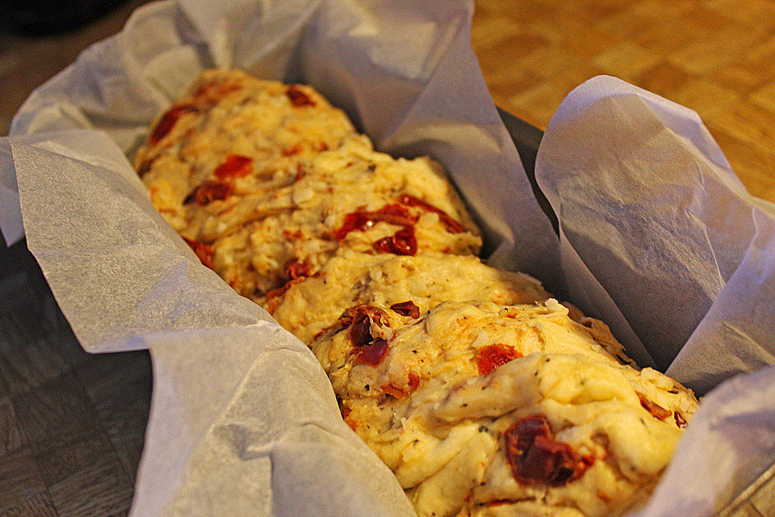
The dried tomato piece near (541, 454) is how far from the camera?
(A) 121 millimeters
(B) 67 millimeters
(C) 36 millimeters
(D) 222 millimeters
(D) 222 millimeters
Pick the nearer of the spot at (303, 265) and the spot at (734, 397).
(A) the spot at (303, 265)
(B) the spot at (734, 397)
(B) the spot at (734, 397)
does the baked bread near (290, 184) sit further than 200 millimeters away from the lens
(A) No
(B) Yes
(B) Yes
Camera distance of the spot at (743, 50)?
(A) 408 millimeters
(B) 275 millimeters
(A) 408 millimeters
